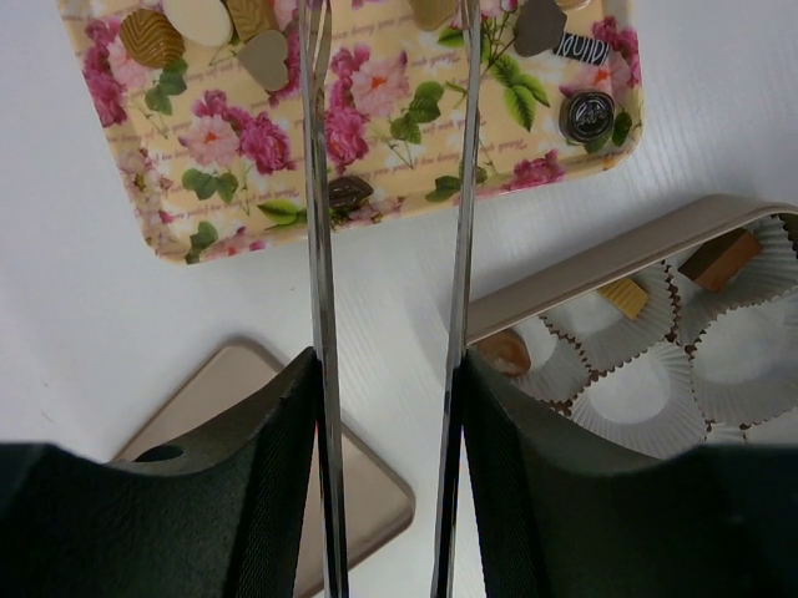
Are both of these false from the camera's view: 'the white paper cup seen at <746, 351> is right of the gripper' and 'the gripper is left of the white paper cup seen at <746, 351>'?
Answer: No
Trimming one side off the image so that the floral tray seen at <206, 148> stays in, which side goes, the left or right?
Answer: Right
Which way should the gripper move sideways to bump into the white paper cup seen at <746, 351>, right or left, from the camera's view?
Answer: Right
